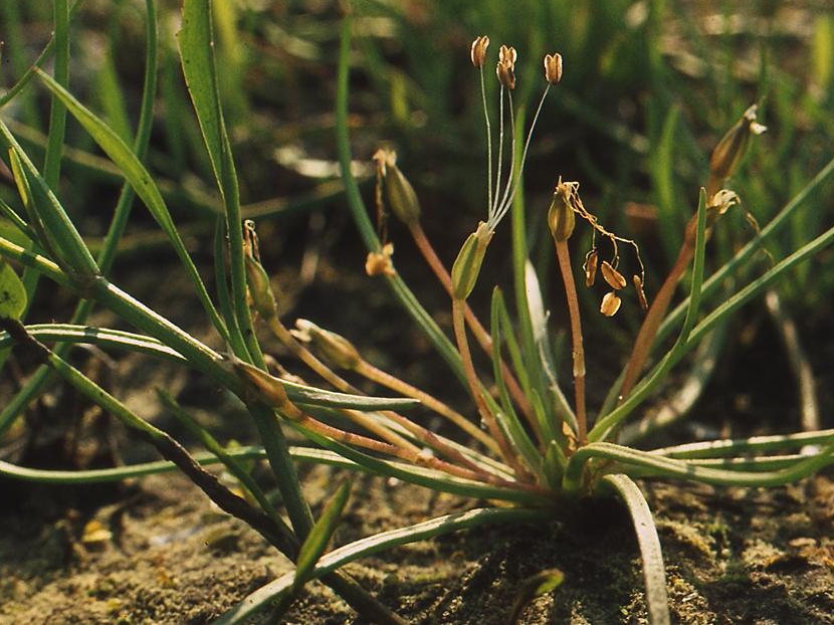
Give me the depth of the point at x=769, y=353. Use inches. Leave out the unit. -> 5.3
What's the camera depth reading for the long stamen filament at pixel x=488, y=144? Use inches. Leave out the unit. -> 3.8
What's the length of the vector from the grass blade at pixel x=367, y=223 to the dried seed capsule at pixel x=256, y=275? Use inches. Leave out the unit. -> 0.7
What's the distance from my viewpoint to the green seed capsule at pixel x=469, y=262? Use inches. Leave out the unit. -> 3.8
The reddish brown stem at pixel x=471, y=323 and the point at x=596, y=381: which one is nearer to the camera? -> reddish brown stem at pixel x=471, y=323
